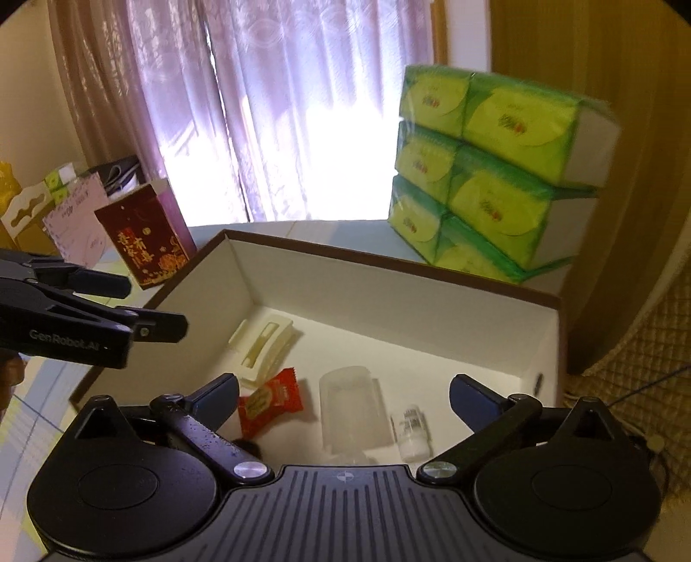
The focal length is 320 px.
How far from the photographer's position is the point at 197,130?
3.505 feet

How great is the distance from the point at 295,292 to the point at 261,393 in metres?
0.113

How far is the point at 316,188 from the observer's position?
1.228 meters

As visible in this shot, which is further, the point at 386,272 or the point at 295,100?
the point at 295,100

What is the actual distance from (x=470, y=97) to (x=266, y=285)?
29.4 centimetres

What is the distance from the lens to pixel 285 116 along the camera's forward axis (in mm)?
1040

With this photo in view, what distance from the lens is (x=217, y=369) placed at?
1.082 feet

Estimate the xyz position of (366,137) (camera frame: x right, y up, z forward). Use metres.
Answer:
(0.078, 0.578, 1.050)

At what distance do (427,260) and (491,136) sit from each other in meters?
0.179

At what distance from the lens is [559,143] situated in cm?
18.5

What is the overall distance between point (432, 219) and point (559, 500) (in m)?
0.353

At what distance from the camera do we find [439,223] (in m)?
0.353

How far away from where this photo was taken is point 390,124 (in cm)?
100.1

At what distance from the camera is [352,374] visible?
1.013 feet

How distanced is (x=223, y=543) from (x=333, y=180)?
4.140 feet

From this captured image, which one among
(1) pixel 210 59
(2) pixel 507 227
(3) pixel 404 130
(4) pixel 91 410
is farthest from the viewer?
(1) pixel 210 59

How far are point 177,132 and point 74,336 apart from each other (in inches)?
52.49

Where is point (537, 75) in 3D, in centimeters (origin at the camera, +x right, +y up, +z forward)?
(25.0, 29.1, 28.7)

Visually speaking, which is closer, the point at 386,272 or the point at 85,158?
the point at 386,272

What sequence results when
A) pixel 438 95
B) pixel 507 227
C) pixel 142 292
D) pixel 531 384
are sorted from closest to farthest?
pixel 531 384
pixel 507 227
pixel 438 95
pixel 142 292

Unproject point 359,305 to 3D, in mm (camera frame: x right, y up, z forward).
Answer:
(13, -6, 307)

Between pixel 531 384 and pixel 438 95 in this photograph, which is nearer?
pixel 531 384

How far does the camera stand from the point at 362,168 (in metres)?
1.142
